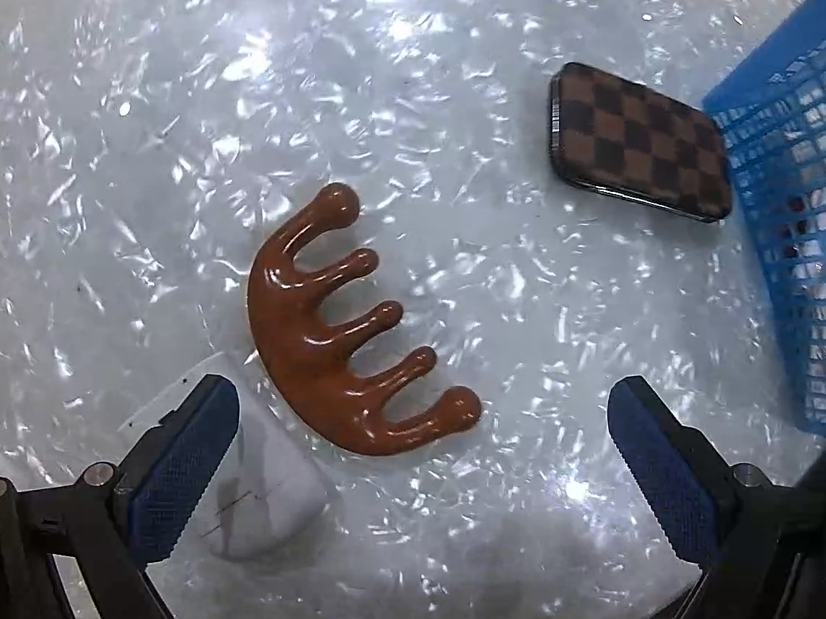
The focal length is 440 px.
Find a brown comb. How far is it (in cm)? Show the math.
Location: (337, 329)
Edge pixels: (272, 382), (400, 305)
Size in pixels = √((400 − 272)² + (382 − 305)²) = 149 px
Physical size ≈ 5.3 cm
Distance = focal length × physical size / size in pixels = 440 × 5.3 / 149 = 15.7 cm
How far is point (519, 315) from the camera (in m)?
0.179
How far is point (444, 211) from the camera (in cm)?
18.1
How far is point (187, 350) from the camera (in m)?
0.148
